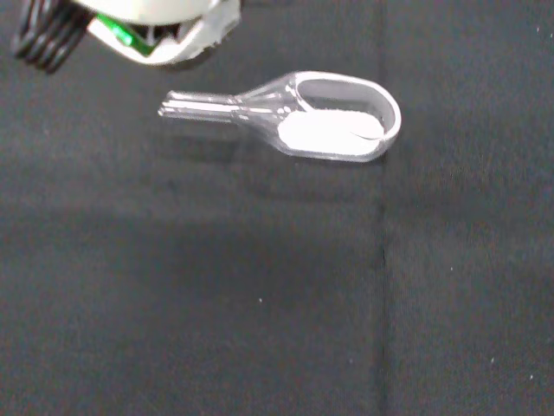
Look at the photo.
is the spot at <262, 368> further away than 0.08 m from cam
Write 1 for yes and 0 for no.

1

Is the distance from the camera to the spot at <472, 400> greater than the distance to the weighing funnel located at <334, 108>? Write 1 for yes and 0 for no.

0

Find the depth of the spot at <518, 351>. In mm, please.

180 mm.

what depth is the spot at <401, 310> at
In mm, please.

190 mm.

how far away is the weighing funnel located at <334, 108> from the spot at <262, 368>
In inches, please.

4.6 in.

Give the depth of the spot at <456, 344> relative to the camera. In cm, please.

18.2 cm.

